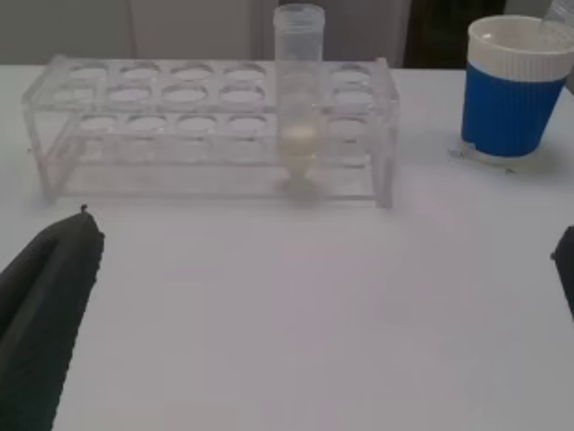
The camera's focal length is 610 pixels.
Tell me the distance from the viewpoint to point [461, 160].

~19 in.

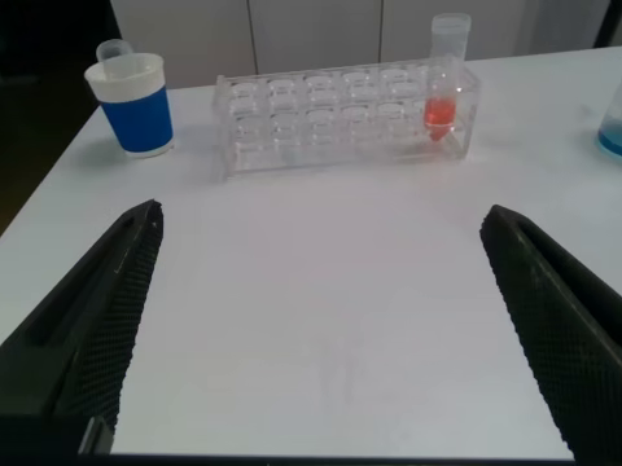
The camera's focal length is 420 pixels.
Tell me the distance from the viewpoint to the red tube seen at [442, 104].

~15 in.

